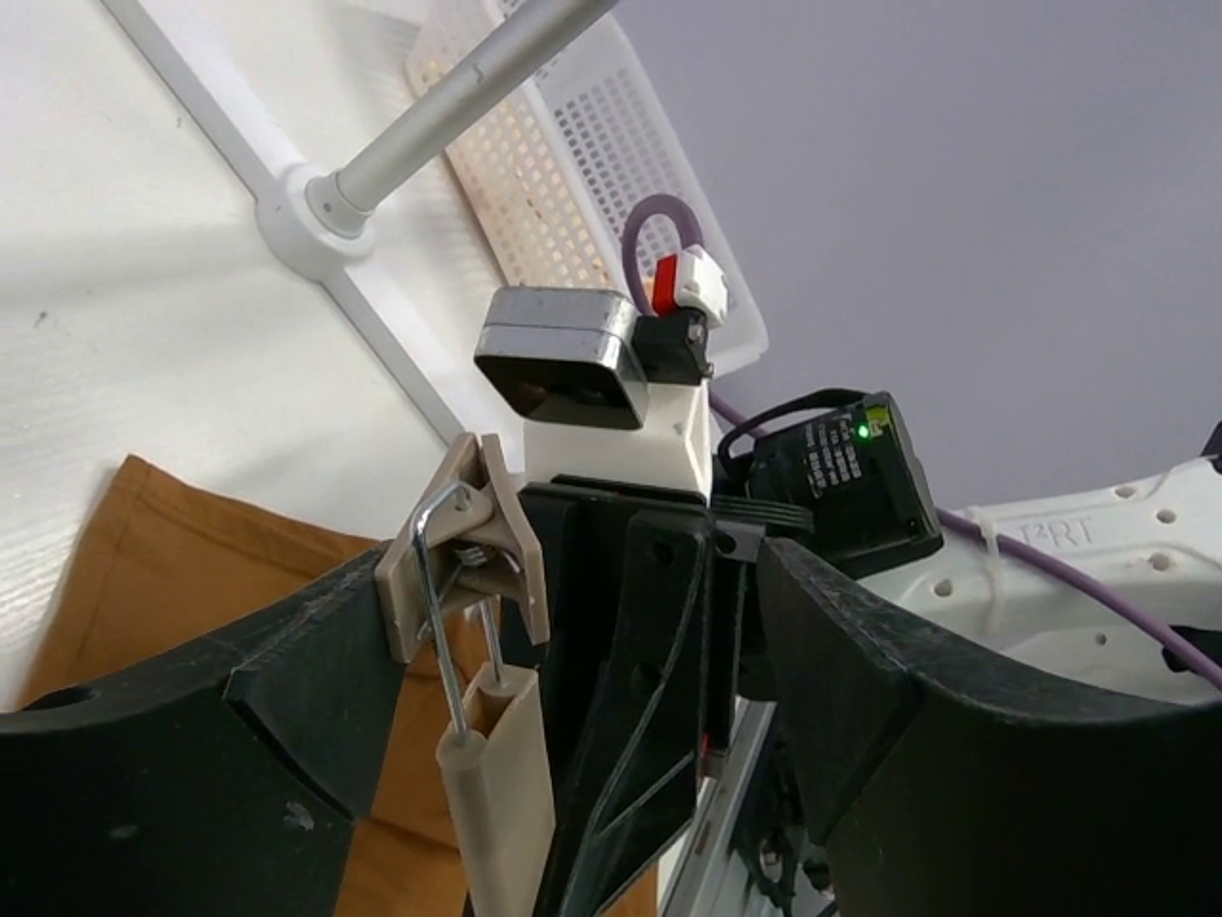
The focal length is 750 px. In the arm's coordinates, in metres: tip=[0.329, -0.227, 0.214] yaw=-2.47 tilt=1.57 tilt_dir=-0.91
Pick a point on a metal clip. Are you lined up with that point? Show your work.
Metal clip: pixel (468, 507)
Spot straight below the gripper: (132, 758)
Gap right in the picture: about -0.023 m (measured in the arm's xy plane; from this camera angle, the point appears right of the landing spot)
Gap up in the picture: about 0.003 m
Picture right, in the arm's axes = (cos(yaw), sin(yaw)) = (cos(-2.47), sin(-2.47)) = (-0.783, -0.622)
Picture up, in the arm's axes = (-sin(yaw), cos(yaw)) = (0.622, -0.783)
Move = gap right * picture right + gap up * picture up = -0.023 * (-0.783, -0.622) + 0.003 * (0.622, -0.783) = (0.020, 0.012) m
Target = tip + move = (0.329, -0.227) + (0.020, 0.012) = (0.349, -0.215) m
Length of the move = sqrt(0.020^2 + 0.012^2) = 0.023 m
Lined up (within 0.02 m)? 0.023 >= 0.02, so no
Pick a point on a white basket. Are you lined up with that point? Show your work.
White basket: pixel (558, 163)
Spot straight below the gripper: (132, 758)
Gap right in the picture: about 0.078 m
Gap up in the picture: about 0.375 m
Picture right, in the arm's axes = (cos(yaw), sin(yaw)) = (cos(-2.47), sin(-2.47)) = (-0.783, -0.622)
Picture up, in the arm's axes = (-sin(yaw), cos(yaw)) = (0.622, -0.783)
Move = gap right * picture right + gap up * picture up = 0.078 * (-0.783, -0.622) + 0.375 * (0.622, -0.783) = (0.172, -0.342) m
Target = tip + move = (0.329, -0.227) + (0.172, -0.342) = (0.501, -0.569) m
Length of the move = sqrt(0.172^2 + (-0.342)^2) = 0.383 m
Lined up (within 0.02 m)? 0.383 >= 0.02, so no
